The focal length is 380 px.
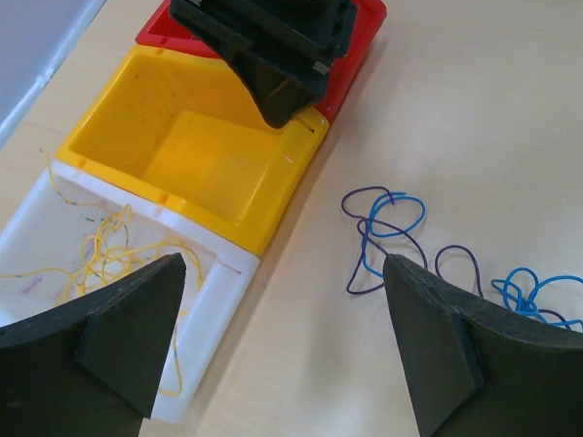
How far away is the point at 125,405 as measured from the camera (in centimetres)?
10.1

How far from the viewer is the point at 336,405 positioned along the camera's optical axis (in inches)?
9.72

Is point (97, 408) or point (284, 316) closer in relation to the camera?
point (97, 408)

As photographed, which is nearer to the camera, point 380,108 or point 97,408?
point 97,408

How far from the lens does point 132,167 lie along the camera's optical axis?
36.6 cm

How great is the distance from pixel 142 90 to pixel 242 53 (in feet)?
0.50

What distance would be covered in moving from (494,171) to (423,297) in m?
0.21

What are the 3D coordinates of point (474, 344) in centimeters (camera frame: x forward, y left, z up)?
(7.5, -3.6, -2.5)

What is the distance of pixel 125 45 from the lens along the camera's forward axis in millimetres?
469

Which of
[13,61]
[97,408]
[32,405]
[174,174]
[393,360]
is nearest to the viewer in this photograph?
[32,405]

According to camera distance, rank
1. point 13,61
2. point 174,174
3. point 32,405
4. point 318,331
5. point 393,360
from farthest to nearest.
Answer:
point 13,61, point 174,174, point 318,331, point 393,360, point 32,405

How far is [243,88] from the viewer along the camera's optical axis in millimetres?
303

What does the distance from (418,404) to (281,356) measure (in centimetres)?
17.1

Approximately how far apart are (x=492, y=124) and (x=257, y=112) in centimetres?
18.8

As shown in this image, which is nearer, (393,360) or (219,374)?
(393,360)

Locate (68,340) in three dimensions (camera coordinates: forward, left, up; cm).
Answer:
(7.7, 4.5, -2.5)

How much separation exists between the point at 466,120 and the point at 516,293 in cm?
13.6

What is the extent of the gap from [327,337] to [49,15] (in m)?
0.54

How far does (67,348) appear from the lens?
0.08 meters

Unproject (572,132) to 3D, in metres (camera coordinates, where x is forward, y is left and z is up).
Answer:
(0.265, -0.200, 0.061)

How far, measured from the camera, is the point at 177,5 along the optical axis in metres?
0.20

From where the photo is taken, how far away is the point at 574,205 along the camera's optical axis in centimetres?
24.7

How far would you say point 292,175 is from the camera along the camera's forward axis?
0.941 ft
